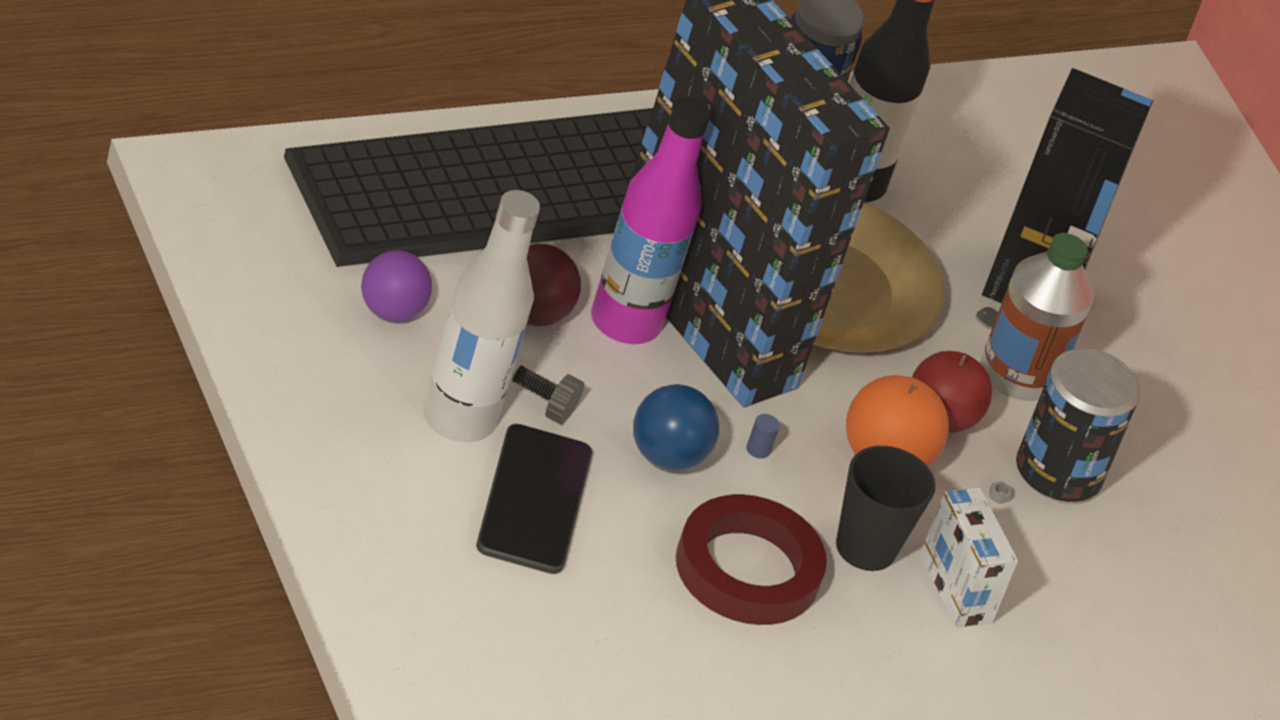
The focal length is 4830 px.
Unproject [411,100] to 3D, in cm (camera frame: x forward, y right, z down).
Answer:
(534.2, -25.3, -28.7)

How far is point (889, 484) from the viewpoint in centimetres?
379.1

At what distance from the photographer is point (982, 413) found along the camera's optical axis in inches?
153.28

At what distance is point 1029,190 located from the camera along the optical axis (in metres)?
3.959

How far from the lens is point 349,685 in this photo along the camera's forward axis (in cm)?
358.2

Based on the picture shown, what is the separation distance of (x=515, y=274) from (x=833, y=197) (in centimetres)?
25.9

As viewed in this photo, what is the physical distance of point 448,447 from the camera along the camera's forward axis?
12.399ft

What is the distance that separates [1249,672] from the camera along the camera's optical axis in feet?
12.476

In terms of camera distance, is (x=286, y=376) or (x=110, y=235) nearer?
(x=286, y=376)

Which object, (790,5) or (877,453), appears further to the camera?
(790,5)

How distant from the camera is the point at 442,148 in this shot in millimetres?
3998

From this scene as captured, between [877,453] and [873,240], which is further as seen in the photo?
[873,240]

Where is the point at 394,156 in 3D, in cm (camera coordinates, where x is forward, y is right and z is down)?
(398.2, -20.2, -16.8)

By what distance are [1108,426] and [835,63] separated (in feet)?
1.366

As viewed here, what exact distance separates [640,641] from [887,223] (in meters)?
0.542

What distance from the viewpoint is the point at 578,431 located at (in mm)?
3824

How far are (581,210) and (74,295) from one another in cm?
116.0
